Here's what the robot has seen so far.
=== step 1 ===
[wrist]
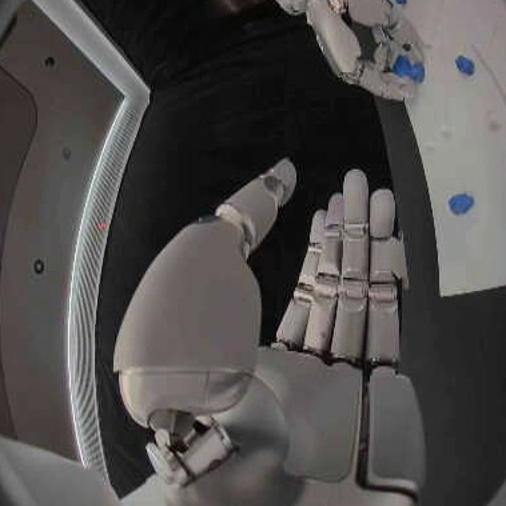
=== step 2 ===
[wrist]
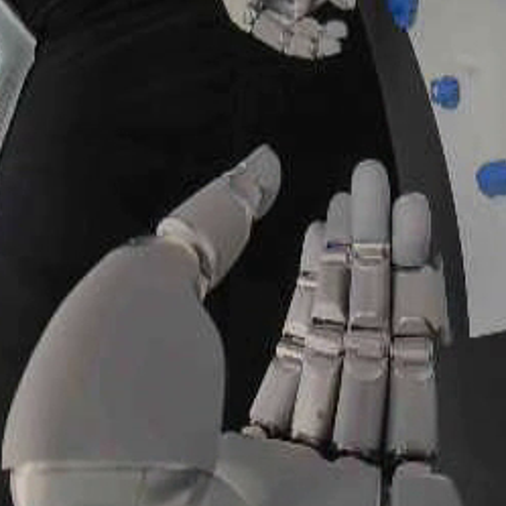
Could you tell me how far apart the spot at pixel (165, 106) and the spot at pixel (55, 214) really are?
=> 51.3 cm
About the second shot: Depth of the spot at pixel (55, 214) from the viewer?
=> 87.0 cm
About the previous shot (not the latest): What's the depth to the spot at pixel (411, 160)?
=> 23.8 cm
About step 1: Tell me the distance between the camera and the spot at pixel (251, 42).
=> 105.9 cm
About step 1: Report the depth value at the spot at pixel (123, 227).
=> 110.1 cm
